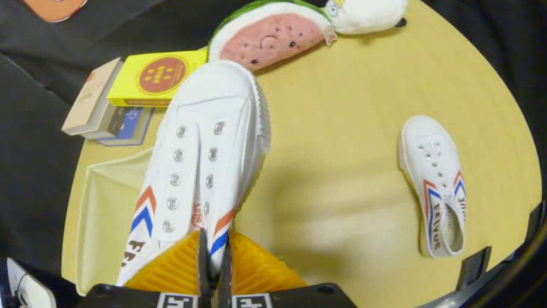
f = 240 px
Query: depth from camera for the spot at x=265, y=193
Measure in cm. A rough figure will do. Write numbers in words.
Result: Forty-one centimetres
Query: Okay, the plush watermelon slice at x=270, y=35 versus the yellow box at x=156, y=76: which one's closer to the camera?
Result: The plush watermelon slice
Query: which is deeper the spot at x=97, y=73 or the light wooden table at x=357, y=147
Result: The spot at x=97, y=73
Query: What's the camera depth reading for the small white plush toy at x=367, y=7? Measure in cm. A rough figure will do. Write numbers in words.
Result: Thirty-nine centimetres
